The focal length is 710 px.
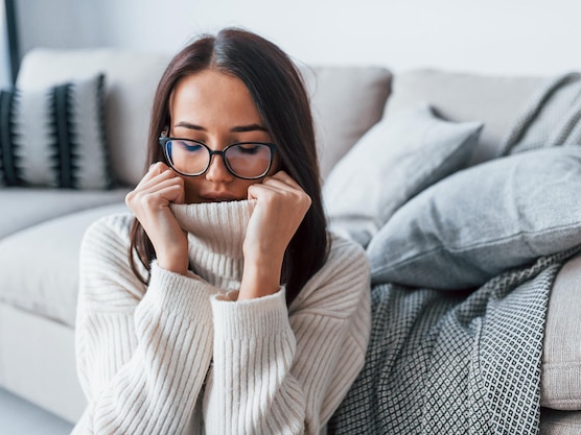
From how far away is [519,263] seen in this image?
128 centimetres

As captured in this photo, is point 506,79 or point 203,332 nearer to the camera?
point 203,332

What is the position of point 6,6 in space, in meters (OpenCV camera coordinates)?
(-1.30, -0.97, 3.29)

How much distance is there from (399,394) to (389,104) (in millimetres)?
987

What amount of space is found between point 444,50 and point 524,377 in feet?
5.00

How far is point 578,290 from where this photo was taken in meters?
1.13

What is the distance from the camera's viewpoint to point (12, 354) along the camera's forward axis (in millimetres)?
1834

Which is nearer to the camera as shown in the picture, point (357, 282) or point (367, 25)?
point (357, 282)

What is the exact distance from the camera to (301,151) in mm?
1062

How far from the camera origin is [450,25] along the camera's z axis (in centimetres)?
231

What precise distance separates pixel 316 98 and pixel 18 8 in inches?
77.9

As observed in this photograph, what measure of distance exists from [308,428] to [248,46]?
56cm

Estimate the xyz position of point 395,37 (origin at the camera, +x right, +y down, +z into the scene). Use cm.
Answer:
(36, -62, 244)

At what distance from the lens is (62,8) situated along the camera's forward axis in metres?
3.45

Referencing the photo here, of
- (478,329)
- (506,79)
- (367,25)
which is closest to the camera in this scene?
(478,329)

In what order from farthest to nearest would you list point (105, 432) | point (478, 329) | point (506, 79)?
point (506, 79) > point (478, 329) > point (105, 432)

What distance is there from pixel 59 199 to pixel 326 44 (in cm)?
111

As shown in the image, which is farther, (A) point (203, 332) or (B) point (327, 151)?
(B) point (327, 151)

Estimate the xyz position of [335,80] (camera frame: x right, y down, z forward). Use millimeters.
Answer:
(130, -392, 2041)

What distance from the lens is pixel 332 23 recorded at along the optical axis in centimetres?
258

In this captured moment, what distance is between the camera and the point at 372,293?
137 cm

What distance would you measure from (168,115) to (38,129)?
1.32m

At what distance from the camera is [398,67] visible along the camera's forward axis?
2462 mm
